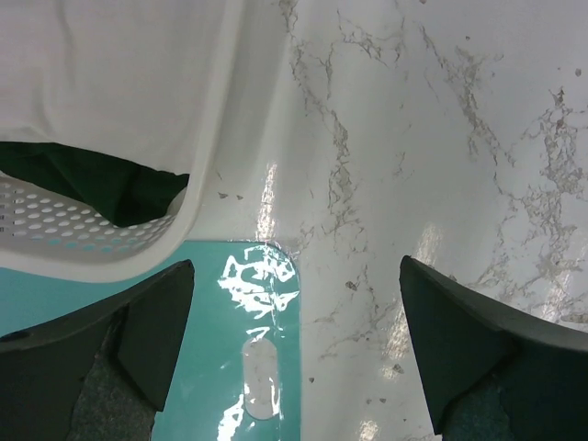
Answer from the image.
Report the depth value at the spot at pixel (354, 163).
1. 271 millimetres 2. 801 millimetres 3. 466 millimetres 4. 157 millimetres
1
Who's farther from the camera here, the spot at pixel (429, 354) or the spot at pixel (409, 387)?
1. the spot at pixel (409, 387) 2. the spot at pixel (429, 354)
1
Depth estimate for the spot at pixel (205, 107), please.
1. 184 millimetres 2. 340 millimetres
1
